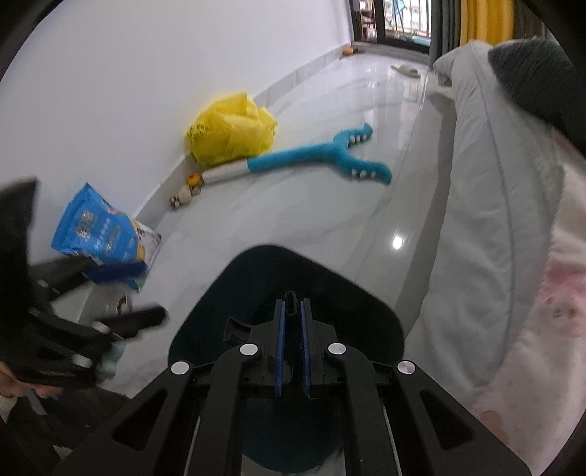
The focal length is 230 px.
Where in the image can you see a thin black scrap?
(292, 298)

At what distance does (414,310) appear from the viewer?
0.441 m

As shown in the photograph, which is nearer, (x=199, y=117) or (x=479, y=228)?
(x=479, y=228)

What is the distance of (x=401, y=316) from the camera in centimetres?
44.2

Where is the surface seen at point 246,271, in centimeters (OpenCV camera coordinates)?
(-5.9, 3.1, 28.1)

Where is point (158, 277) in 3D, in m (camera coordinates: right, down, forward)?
(-0.428, 0.097, 0.623)

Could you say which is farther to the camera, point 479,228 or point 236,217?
point 236,217

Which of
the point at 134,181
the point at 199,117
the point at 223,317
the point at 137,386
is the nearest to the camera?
the point at 223,317

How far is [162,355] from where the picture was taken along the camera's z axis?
19.79 inches

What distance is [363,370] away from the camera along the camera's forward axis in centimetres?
6.6

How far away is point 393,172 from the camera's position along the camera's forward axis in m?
0.628

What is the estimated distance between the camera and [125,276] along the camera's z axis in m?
0.159

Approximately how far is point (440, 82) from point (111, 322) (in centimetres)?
146.3

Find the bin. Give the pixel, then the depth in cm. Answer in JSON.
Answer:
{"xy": [205, 330], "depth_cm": 26.5}

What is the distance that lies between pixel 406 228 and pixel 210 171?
0.658 m

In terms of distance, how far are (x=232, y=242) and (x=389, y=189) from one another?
0.480 meters

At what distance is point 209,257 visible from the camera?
2.019 feet

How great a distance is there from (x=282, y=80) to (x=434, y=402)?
1.305 metres

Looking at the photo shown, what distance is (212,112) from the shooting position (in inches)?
25.85
